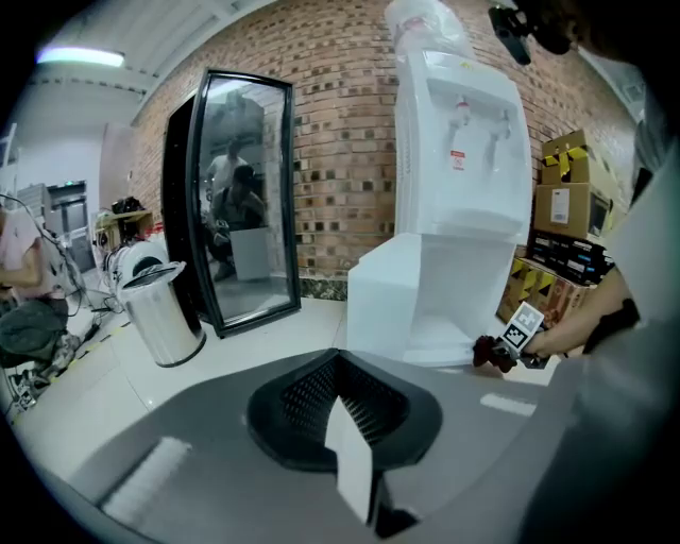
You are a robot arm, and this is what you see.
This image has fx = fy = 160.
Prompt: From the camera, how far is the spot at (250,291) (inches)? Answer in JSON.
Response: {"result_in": 23.7}

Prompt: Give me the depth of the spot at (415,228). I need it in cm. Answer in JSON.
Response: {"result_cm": 30.2}

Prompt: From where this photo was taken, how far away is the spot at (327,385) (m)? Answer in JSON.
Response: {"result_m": 0.091}

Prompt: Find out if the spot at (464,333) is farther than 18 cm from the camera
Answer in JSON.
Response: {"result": true}

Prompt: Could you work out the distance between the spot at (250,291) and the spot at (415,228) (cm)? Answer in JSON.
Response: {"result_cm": 62.2}

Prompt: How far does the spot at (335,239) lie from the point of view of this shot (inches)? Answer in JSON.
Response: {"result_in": 30.1}

